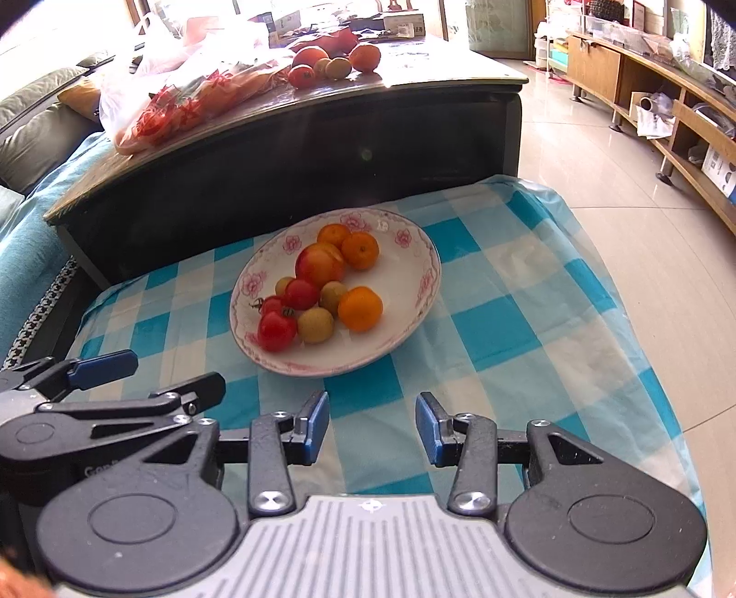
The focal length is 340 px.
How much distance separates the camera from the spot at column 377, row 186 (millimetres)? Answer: approximately 351 mm
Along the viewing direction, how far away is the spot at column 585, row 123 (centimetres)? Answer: approximately 104.9 cm
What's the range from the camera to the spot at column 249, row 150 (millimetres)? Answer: approximately 298 mm
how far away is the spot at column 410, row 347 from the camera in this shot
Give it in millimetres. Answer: approximately 258 mm
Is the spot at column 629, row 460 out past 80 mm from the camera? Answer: yes
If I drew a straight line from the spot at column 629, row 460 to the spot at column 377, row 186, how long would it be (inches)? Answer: approximately 13.5 in
